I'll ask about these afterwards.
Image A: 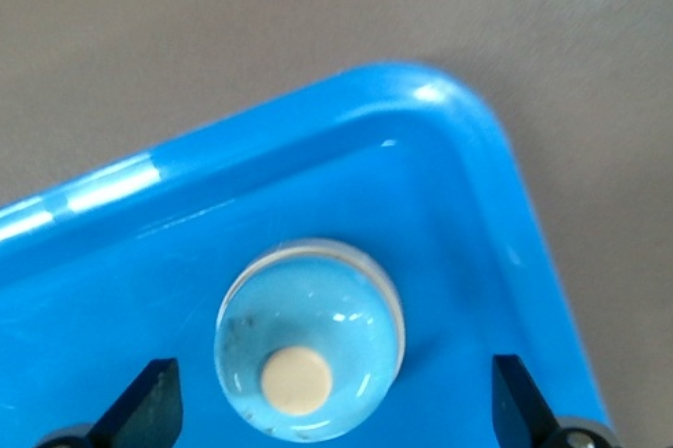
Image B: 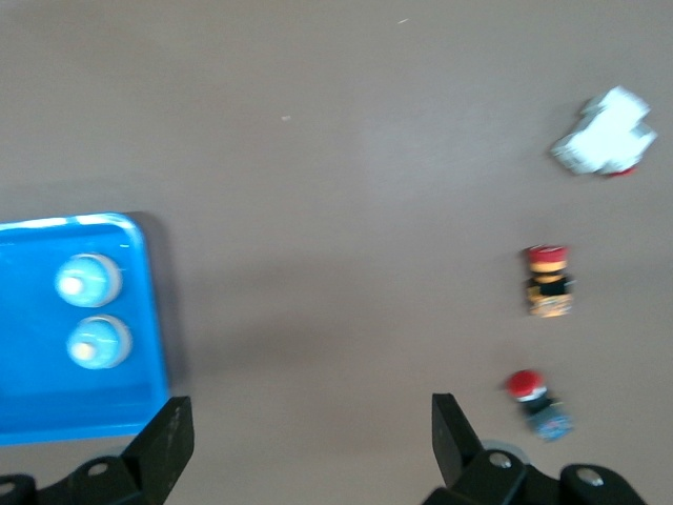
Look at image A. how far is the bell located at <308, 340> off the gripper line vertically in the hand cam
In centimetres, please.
To line the gripper up with the bell located at <308, 340> in its own frame, it must move 1.2 cm up.
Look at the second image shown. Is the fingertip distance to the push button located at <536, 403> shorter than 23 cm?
nope
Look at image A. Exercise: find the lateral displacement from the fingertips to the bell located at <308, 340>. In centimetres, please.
Centering the tool tip on the bell located at <308, 340> calls for a sideways translation of 0.7 cm left.
